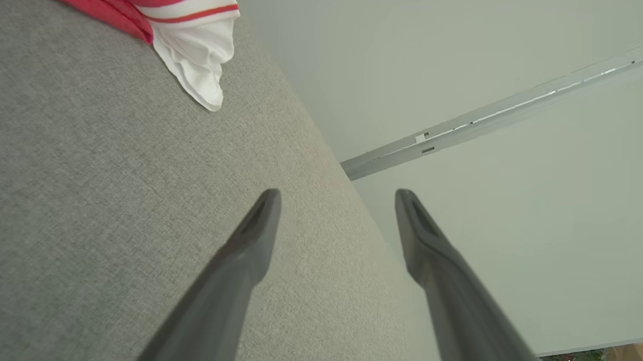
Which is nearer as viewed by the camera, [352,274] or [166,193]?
[166,193]

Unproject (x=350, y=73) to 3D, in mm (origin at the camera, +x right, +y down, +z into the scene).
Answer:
(71, -256, 681)

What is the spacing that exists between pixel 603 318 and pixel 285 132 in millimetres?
1543

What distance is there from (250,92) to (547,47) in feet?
2.138

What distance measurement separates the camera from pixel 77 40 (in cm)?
15.4

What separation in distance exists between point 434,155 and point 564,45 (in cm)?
36.2

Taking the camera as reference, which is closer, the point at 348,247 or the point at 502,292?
the point at 348,247

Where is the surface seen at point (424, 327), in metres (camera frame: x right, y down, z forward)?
(0.207, 0.296, 0.561)

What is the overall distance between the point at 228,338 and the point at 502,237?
105.9cm

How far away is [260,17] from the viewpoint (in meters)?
0.636

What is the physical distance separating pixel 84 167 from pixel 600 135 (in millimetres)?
971

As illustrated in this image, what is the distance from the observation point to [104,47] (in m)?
0.167

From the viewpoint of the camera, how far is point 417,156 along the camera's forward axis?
791mm

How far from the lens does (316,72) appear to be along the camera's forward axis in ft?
2.268

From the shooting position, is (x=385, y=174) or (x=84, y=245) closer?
(x=84, y=245)

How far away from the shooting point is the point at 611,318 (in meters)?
1.064

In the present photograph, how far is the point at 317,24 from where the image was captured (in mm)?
627

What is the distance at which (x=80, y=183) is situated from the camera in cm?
13.5

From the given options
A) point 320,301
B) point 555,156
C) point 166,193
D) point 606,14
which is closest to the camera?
point 166,193

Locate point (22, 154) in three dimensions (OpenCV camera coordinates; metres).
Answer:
(-0.129, -0.011, 0.120)

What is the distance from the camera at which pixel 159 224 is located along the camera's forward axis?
0.162 meters

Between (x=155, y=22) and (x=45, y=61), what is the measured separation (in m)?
0.068

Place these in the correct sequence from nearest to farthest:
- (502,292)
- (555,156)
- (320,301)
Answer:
(320,301) < (555,156) < (502,292)
